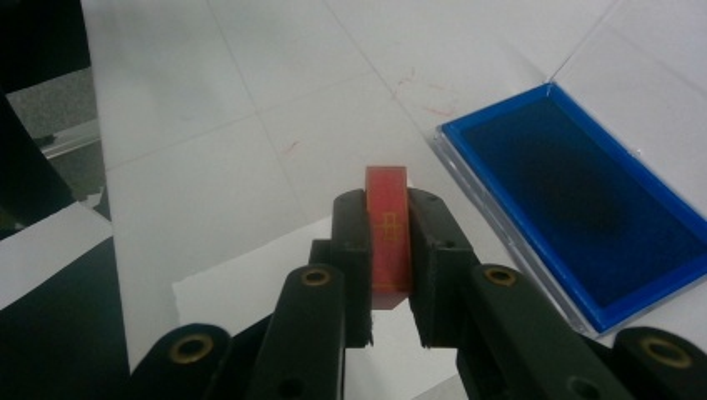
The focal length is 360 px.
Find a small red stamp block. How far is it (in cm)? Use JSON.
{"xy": [387, 234], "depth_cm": 9.2}
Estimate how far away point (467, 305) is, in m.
0.071
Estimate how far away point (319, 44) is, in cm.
28.8
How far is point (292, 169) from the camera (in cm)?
23.0
